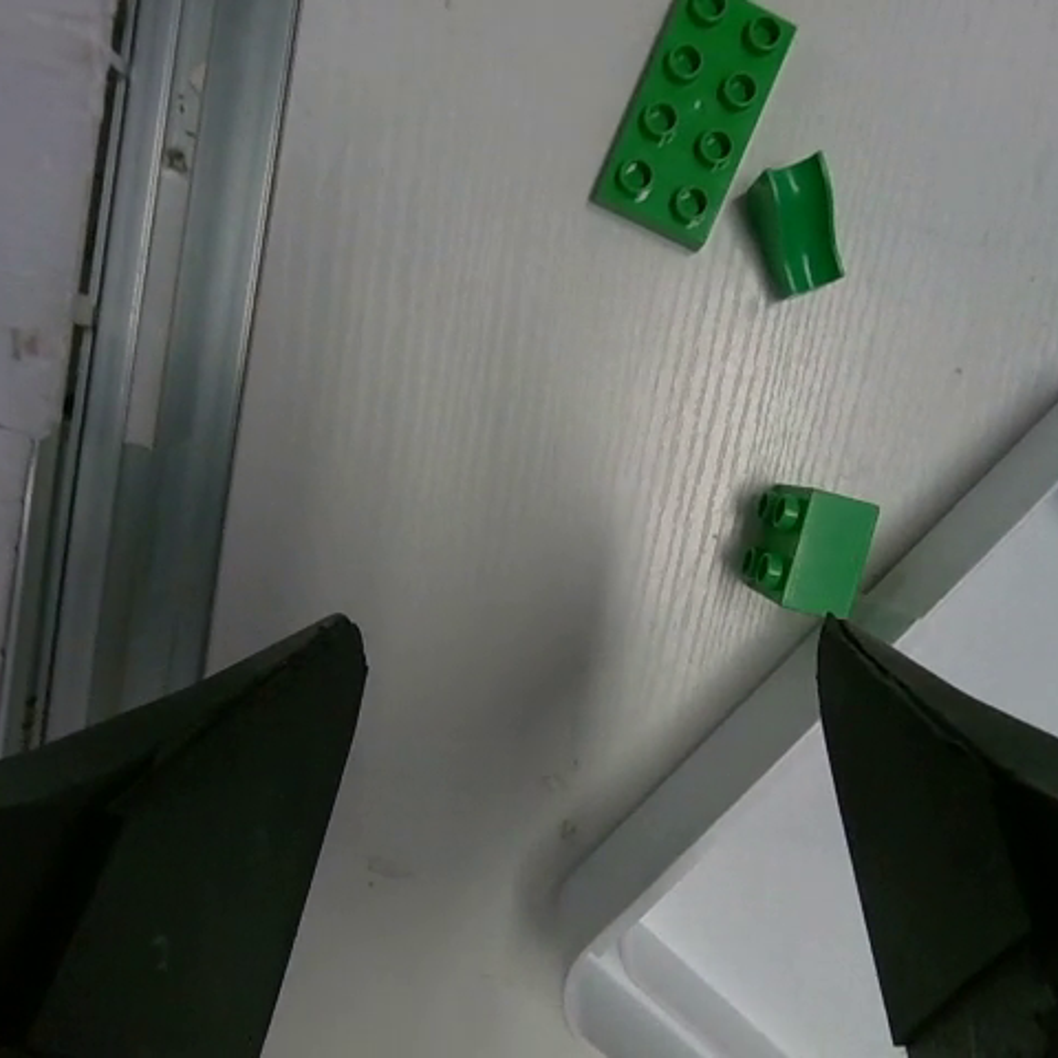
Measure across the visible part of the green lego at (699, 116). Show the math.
Real span: about 3.2 cm
Opposite edges: (637, 90), (749, 138)
Apparent span = sqrt((749 - 637)^2 + (138 - 90)^2) = 122 px
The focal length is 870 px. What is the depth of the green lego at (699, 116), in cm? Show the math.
Distance from the camera = focal length * real span / apparent span = 870 * 3.2 / 122 = 22.8 cm
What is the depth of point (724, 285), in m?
0.240
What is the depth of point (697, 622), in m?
0.249
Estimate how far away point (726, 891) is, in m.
0.254
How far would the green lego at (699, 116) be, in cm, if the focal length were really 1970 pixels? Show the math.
Distance from the camera = focal length * real span / apparent span = 1970 * 3.2 / 122 = 51.7 cm
